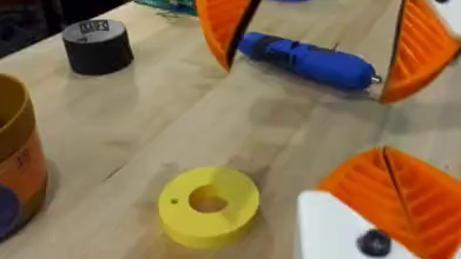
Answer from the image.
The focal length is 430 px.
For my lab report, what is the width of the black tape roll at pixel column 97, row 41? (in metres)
0.082 m
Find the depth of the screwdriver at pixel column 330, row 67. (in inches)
21.9 in
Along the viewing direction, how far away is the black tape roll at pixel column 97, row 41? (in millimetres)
571 mm
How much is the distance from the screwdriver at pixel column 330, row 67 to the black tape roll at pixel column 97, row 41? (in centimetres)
31.1 cm
